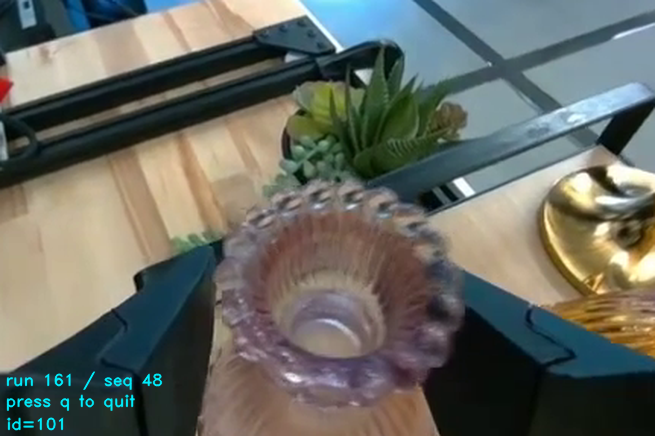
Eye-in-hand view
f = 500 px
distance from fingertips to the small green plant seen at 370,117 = 7.9 inches.
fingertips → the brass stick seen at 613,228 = 4.8 inches.
